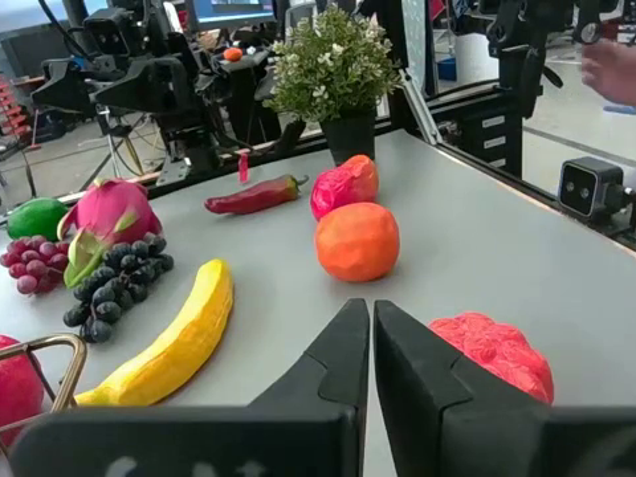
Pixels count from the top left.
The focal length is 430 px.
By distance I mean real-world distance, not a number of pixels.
If I drew a straight line from the spot at column 164, row 69 to the spot at column 471, row 379, how long would it be? -> About 61.7 centimetres.
Between the spot at column 100, row 347 and the spot at column 171, row 48, which is nearer the lens? -> The spot at column 100, row 347 is nearer.
How far is the spot at column 100, row 347 from the spot at column 388, row 345? -> They're about 38.5 centimetres apart.
Can you measure the spot at column 607, row 208 to the spot at column 569, row 191? -> Roughly 4.4 centimetres in a straight line.
Find the depth of the spot at column 471, row 379. -> I'd estimate 6.5 centimetres.
